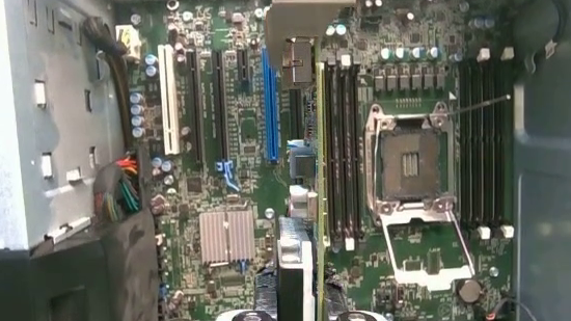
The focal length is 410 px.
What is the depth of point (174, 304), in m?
0.344
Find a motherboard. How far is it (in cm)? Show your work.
Pixel: (413, 60)
Edges: (150, 155), (509, 139)
Apparent span = sqrt((509 - 150)^2 + (155 - 139)^2) = 359 px
Physical span ≈ 30.4 cm
Distance = focal length * physical span / apparent span = 410 * 30.4 / 359 = 34.7 cm
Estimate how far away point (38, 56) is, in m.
0.216
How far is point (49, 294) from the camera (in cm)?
20.3
